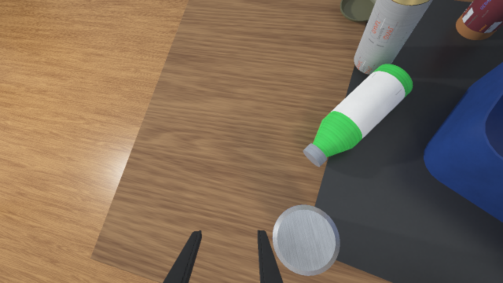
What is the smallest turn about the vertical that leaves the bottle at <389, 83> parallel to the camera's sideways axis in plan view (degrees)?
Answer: 42°
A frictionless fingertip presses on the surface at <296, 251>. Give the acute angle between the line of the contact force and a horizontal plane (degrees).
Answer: 90°
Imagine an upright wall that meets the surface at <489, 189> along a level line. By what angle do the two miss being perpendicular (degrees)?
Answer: 90°
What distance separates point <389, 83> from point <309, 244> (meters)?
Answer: 0.23 metres
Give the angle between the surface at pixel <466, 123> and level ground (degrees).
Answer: 90°
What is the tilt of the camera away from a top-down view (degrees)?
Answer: 20°
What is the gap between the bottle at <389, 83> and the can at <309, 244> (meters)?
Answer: 0.06 metres
